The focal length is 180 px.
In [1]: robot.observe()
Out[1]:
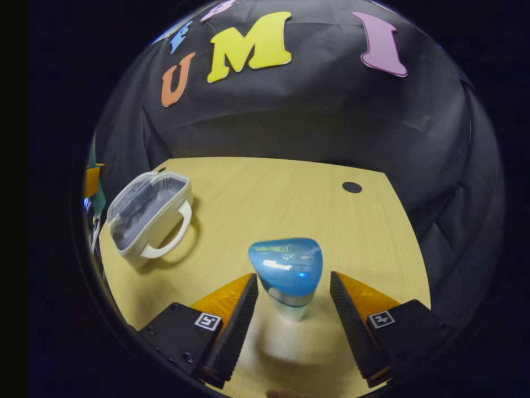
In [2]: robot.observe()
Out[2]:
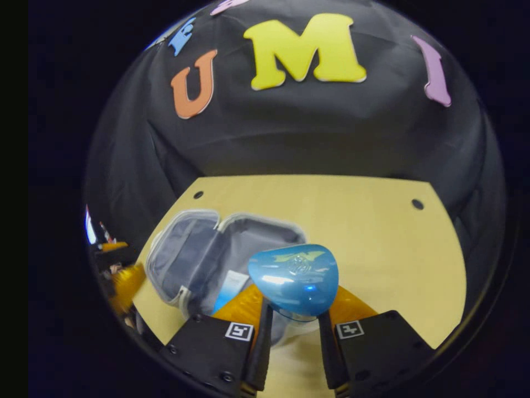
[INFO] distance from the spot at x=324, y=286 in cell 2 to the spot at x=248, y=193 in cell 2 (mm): 521
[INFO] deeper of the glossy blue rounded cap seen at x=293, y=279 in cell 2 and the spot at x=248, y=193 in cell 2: spot at x=248, y=193 in cell 2
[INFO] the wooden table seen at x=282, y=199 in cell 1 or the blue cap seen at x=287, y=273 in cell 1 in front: blue cap
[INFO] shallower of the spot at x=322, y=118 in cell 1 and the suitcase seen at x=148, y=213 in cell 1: suitcase seen at x=148, y=213 in cell 1
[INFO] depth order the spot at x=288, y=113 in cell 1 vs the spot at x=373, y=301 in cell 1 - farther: spot at x=288, y=113 in cell 1
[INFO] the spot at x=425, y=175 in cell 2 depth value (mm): 501
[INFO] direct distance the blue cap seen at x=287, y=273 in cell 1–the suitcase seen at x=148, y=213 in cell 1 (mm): 467
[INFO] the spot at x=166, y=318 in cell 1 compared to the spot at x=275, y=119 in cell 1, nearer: spot at x=166, y=318 in cell 1
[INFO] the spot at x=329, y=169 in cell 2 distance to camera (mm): 625
